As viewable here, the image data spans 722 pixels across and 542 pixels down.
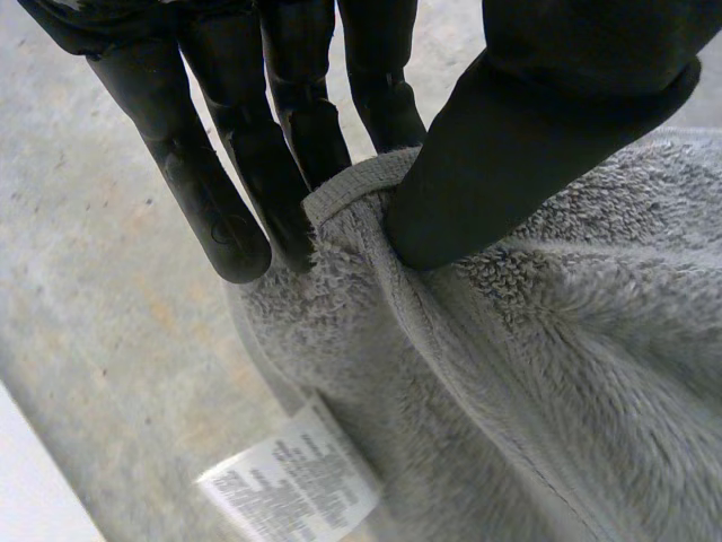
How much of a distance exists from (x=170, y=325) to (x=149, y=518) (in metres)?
0.263

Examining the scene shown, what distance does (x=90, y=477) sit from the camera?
597 mm

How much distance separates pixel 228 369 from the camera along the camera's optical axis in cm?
64.8

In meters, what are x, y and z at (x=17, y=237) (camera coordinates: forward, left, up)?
(0.629, 0.494, 0.053)

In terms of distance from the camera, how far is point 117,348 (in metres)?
0.628

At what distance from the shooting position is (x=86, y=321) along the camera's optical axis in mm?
627

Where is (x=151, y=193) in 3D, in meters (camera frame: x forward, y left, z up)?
(0.670, 0.320, 0.123)

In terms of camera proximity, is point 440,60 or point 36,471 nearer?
point 36,471

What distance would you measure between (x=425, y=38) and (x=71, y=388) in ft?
2.647

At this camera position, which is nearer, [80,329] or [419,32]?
[80,329]

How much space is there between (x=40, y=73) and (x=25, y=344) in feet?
1.346

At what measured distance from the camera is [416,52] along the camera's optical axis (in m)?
0.794

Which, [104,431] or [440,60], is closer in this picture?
[104,431]

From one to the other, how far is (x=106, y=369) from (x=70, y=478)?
0.483 ft

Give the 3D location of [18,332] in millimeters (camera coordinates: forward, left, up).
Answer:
(610, 478, -80)

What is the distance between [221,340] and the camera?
0.654 meters

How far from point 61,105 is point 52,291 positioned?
28.7 centimetres

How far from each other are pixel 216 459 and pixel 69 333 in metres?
0.273

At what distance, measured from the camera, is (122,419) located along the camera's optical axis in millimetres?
614

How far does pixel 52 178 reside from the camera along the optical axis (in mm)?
650

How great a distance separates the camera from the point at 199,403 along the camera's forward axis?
0.634 m
